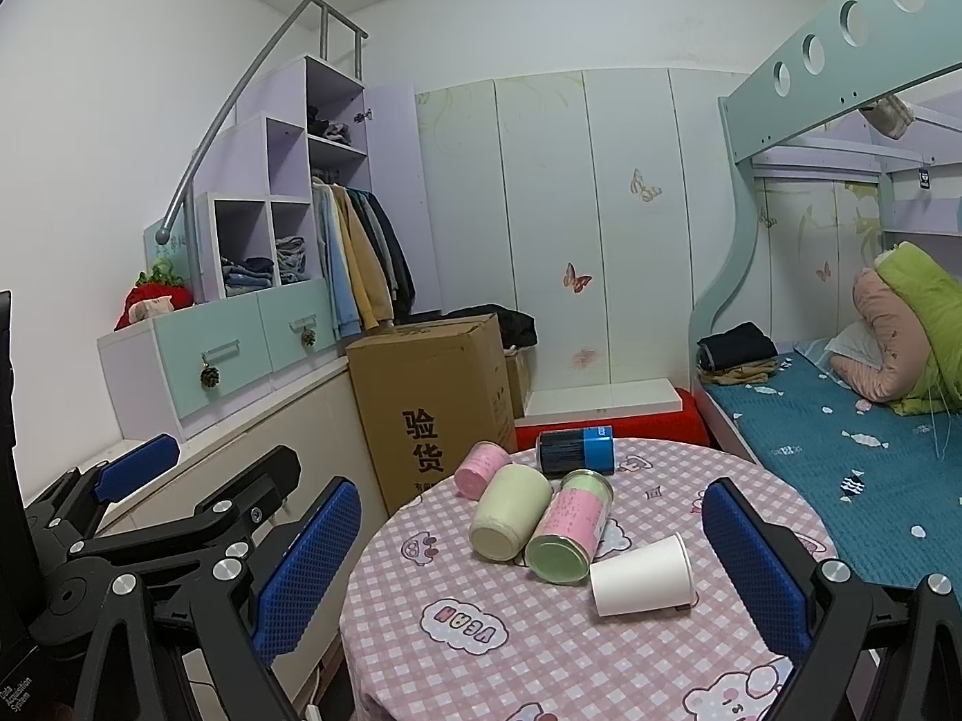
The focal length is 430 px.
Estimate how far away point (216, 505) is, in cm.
9.9
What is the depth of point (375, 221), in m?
1.60
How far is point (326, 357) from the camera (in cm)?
134.5
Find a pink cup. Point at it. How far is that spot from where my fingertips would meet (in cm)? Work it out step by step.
Where the fingertips would meet: at (532, 479), depth ~ 12.9 cm
Pink cup: at (485, 459), depth ~ 59.6 cm
Ahead = object depth - fingertip depth = 59.6 - 12.9 = 46.7 cm
Right of the fingertips ~ -6.2 cm
Down from the fingertips ~ 10.2 cm
Distance = sqrt(ahead**2 + right**2 + down**2) = sqrt(46.7**2 + (-6.2)**2 + 10.2**2) = 48.2 cm
